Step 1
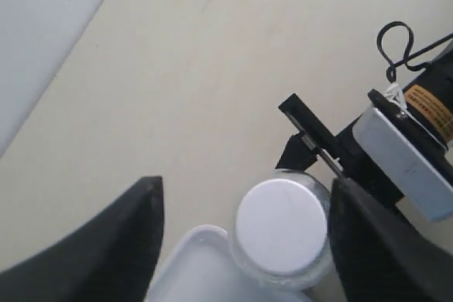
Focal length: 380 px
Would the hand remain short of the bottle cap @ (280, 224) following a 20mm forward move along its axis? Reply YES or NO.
YES
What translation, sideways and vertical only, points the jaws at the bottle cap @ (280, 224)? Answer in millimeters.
13mm right and 33mm down should do it.
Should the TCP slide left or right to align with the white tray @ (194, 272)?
Confirmed: left.
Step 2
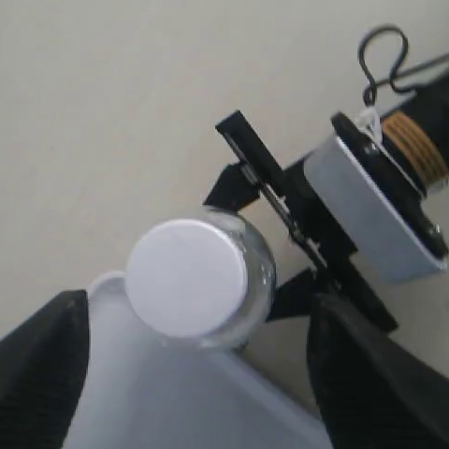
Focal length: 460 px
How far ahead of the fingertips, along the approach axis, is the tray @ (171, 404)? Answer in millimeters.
Around 175mm forward.
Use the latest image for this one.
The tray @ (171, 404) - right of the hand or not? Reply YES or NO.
NO
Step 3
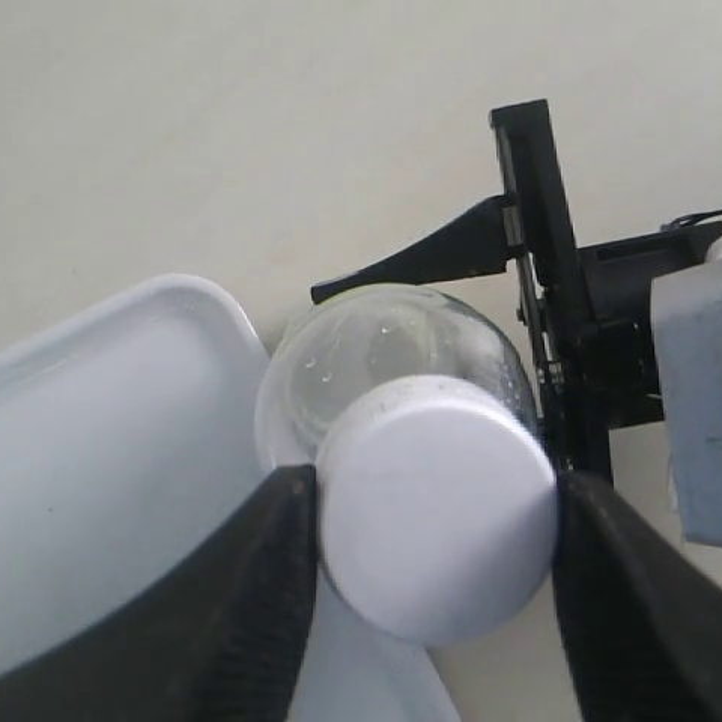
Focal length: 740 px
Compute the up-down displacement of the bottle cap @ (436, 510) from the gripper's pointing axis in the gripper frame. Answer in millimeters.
The bottle cap @ (436, 510) is 14mm up.
